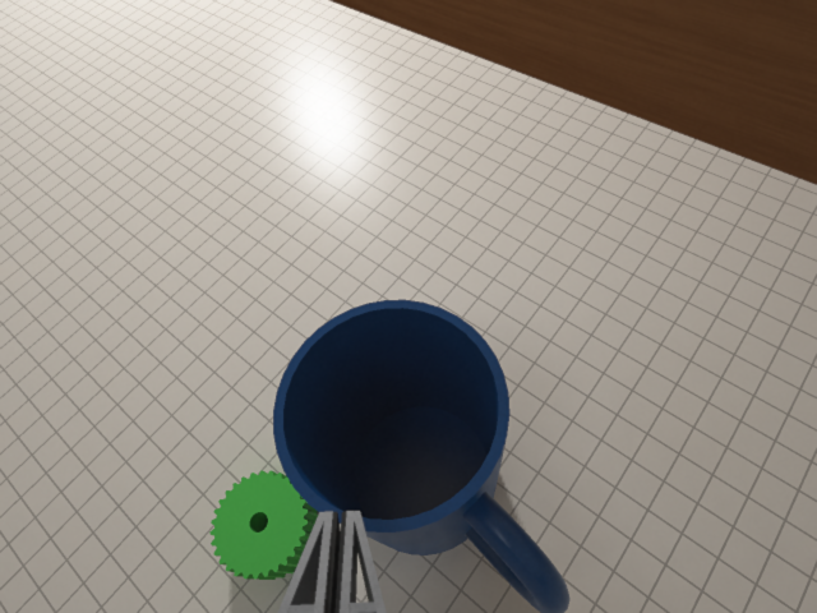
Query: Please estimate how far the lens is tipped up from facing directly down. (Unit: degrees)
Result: about 30 deg
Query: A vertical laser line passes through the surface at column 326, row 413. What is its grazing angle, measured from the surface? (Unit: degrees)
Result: about 0 deg
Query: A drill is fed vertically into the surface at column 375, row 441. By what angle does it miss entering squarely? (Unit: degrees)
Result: about 0 deg
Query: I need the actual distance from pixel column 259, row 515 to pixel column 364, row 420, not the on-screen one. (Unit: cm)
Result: about 5.9 centimetres
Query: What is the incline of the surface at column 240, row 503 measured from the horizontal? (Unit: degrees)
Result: about 0 deg
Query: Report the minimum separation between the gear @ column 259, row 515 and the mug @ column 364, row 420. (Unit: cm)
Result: about 1.5 centimetres
